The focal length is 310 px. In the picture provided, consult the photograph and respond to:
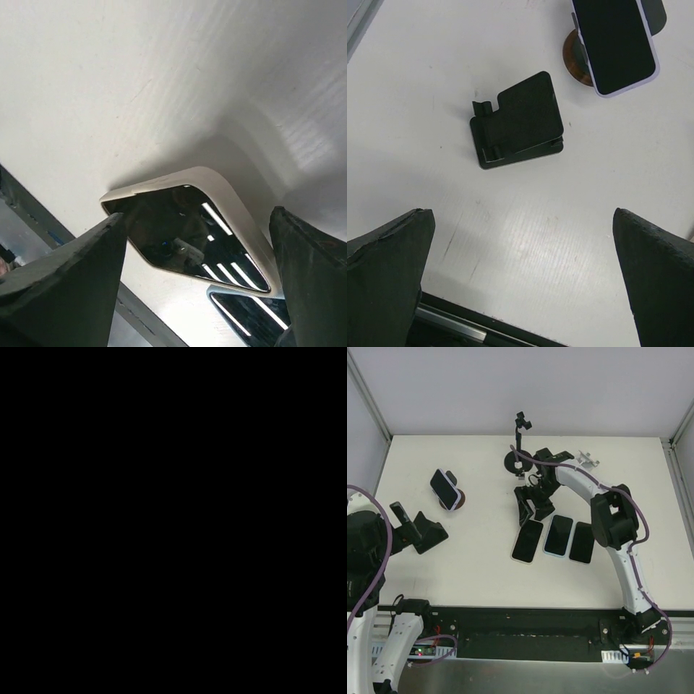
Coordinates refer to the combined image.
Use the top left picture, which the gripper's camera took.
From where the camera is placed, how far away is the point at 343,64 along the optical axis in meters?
0.088

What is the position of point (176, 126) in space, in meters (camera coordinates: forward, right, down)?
(0.152, 0.002, -0.023)

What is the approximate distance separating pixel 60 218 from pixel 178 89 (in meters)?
0.283

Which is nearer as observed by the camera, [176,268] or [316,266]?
[316,266]

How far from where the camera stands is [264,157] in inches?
5.00

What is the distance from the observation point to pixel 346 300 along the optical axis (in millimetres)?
60

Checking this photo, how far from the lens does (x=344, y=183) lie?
0.110 metres

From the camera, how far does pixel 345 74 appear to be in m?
0.089

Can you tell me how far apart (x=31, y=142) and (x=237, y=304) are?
22.1cm

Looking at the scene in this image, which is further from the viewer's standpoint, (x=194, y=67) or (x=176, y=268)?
(x=176, y=268)

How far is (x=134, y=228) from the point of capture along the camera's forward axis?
0.207 meters

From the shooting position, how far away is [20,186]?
1.328ft

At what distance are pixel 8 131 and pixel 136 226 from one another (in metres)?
0.184

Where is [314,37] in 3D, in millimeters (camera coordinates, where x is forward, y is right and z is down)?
(89, 42, -41)

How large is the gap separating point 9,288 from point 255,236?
10.0 centimetres

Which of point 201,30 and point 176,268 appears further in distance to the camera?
point 176,268

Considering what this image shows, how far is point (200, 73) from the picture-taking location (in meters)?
0.124
